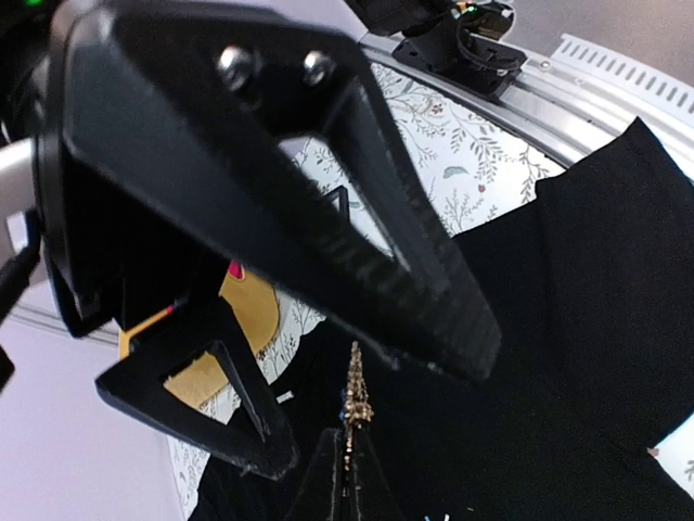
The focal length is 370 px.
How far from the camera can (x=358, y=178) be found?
0.075 meters

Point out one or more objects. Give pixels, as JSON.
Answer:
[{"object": "brooch", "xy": [355, 396]}]

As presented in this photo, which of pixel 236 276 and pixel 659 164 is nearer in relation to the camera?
pixel 659 164

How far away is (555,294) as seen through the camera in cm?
24.0

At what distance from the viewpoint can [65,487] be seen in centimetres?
38.1

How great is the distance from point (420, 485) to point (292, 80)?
0.994 feet

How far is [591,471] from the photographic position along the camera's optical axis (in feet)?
0.587

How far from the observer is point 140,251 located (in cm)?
8.6

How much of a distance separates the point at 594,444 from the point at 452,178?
26.1 cm

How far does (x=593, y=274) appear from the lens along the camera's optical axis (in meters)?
0.223

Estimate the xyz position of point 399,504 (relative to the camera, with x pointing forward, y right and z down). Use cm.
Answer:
(26.3, 4.7, 21.0)

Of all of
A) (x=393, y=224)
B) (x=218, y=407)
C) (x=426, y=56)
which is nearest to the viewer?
(x=393, y=224)

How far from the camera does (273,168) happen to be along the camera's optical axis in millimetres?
43

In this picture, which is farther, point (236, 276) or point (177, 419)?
point (236, 276)

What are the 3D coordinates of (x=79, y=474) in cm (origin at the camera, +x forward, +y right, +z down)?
(41.6, -42.4, 35.1)

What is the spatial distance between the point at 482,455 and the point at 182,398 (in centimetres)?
40.2

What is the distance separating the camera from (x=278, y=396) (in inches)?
15.83

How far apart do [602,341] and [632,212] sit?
0.096 m
